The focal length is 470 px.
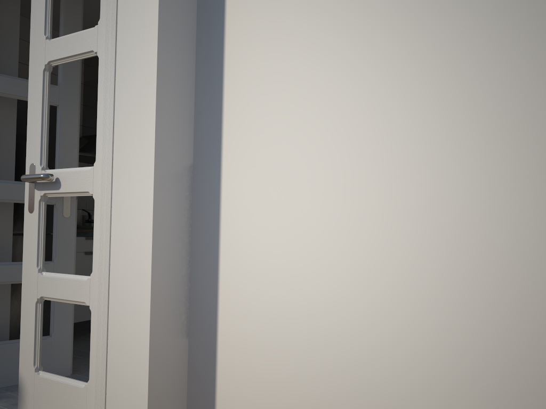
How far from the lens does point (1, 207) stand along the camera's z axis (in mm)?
2651

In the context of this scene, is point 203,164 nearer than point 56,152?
Yes

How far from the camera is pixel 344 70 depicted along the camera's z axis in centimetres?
152

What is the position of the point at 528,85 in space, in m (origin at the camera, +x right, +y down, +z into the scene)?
(0.68, -0.37, 1.27)

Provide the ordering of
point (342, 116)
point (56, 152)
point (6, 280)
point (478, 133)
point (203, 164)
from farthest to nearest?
point (56, 152), point (6, 280), point (203, 164), point (342, 116), point (478, 133)

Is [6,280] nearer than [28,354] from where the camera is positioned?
No

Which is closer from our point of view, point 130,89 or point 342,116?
point 342,116

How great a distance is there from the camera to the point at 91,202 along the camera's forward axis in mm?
4443

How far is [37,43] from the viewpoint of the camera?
207 cm

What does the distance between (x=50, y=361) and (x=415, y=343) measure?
2157 mm

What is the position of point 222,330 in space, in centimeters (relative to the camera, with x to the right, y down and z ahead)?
(-19, 40, 173)

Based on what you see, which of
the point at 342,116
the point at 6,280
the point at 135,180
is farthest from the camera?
the point at 6,280

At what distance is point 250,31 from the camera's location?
1.71 metres

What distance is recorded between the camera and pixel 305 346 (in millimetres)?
1564

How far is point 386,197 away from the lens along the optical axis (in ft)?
4.74

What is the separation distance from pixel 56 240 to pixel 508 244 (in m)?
2.35

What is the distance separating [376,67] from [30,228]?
5.20ft

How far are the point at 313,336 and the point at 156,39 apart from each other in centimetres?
115

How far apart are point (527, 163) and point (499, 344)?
49cm

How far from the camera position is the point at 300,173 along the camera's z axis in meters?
1.59

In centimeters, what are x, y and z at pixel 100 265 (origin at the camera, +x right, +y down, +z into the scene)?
(-64, 16, 176)

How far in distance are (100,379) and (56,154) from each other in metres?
1.50

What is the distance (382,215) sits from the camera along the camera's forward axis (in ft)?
4.76
